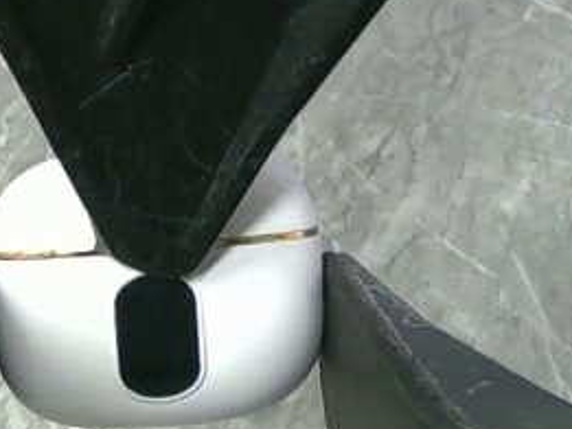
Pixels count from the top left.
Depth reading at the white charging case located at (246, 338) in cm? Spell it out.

thirteen centimetres

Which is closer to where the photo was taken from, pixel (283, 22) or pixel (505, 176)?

pixel (283, 22)

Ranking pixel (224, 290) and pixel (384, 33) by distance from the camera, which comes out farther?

pixel (384, 33)

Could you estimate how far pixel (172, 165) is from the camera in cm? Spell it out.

eleven centimetres

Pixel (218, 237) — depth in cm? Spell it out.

twelve centimetres

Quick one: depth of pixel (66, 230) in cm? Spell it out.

thirteen centimetres

